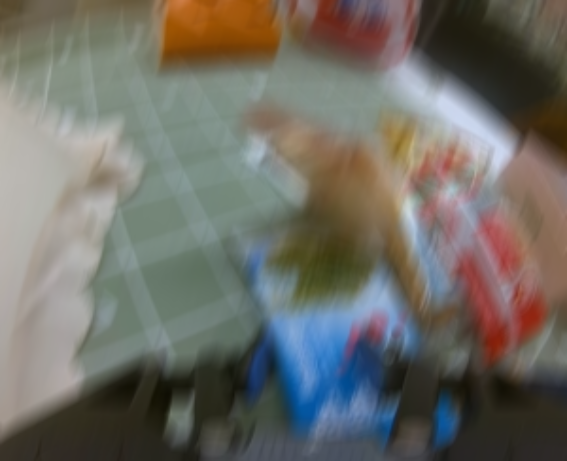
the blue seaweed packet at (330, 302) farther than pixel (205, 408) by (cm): 9.2
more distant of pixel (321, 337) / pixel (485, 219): pixel (485, 219)
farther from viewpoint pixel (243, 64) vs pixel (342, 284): pixel (243, 64)
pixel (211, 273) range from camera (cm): 18.9
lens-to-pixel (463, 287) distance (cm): 19.2
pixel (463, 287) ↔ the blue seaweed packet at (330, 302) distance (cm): 9.8
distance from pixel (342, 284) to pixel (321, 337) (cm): 3.2
